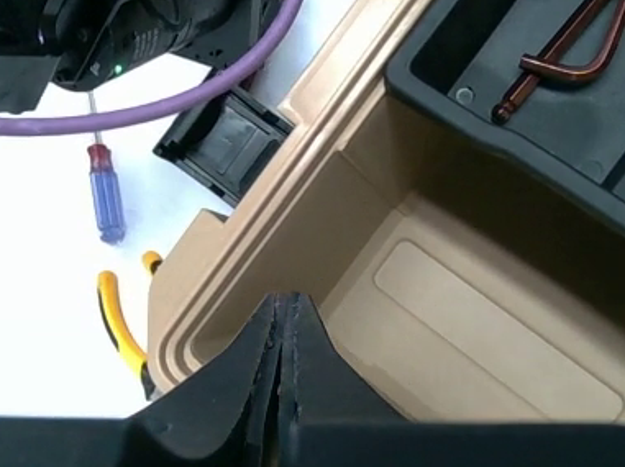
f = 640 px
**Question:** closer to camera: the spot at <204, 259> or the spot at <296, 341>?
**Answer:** The spot at <296, 341>

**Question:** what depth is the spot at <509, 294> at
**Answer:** 39.3 centimeters

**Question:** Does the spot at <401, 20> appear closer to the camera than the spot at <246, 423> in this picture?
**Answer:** No

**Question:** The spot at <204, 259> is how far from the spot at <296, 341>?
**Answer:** 15.9 centimeters

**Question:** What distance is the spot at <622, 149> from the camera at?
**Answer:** 26.9 centimeters

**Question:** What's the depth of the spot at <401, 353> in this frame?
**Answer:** 40.7 centimeters

